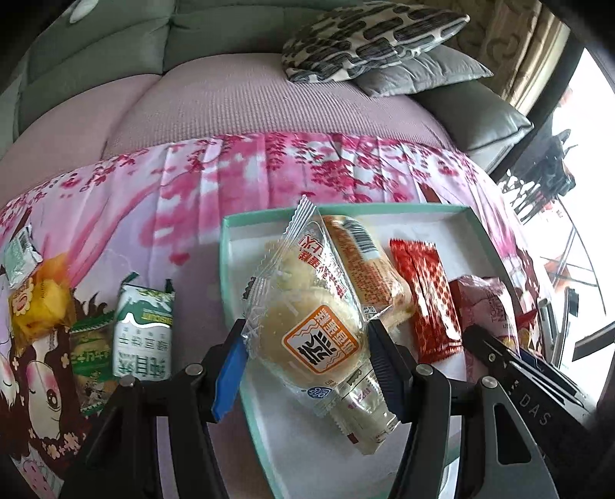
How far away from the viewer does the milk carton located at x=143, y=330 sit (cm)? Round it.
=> 12 centimeters
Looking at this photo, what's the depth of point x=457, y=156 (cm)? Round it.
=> 37 centimeters
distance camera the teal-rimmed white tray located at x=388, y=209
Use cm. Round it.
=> 21 centimeters
